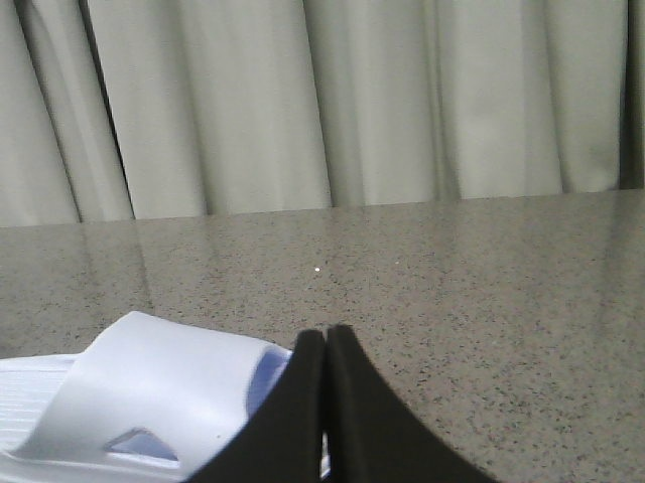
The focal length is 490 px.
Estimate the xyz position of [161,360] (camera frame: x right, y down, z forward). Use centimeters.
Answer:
(-7.9, 6.2, 23.8)

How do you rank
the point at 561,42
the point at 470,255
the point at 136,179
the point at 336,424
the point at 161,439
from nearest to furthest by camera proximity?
1. the point at 336,424
2. the point at 161,439
3. the point at 470,255
4. the point at 561,42
5. the point at 136,179

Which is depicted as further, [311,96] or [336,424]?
[311,96]

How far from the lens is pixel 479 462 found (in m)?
0.226

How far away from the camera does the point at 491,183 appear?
63.8cm

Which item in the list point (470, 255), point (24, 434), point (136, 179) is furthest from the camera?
point (136, 179)

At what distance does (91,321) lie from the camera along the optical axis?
393mm

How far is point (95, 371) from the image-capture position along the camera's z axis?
228 mm

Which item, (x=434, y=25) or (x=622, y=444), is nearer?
(x=622, y=444)

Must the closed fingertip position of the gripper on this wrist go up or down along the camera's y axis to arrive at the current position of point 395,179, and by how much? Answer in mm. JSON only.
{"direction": "up", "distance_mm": 99}

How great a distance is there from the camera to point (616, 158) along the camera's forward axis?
63.7 centimetres

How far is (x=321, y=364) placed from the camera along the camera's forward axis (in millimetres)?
94

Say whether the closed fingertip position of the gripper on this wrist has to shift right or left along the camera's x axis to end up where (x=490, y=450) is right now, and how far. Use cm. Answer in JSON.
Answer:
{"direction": "right", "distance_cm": 7.6}

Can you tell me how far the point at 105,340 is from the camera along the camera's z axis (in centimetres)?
24.3

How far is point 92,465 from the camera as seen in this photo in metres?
0.229

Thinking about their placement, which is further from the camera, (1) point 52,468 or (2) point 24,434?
(2) point 24,434

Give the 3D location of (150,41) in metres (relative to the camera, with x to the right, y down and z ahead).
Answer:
(-0.212, -0.229, 0.600)

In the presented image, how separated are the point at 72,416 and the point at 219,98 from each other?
49.8cm

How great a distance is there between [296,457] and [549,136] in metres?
0.637

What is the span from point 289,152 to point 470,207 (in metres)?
0.236

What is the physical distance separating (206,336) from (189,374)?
3.2 cm

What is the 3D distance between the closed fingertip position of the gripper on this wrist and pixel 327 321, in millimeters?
246

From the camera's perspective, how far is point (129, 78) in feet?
2.001

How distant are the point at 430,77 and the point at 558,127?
172 mm

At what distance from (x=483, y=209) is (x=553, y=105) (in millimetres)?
160

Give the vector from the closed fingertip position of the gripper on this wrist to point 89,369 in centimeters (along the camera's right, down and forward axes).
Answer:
(-10.9, 3.2, 11.1)

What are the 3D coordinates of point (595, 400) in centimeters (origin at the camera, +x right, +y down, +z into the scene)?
(13.9, 8.8, 25.8)
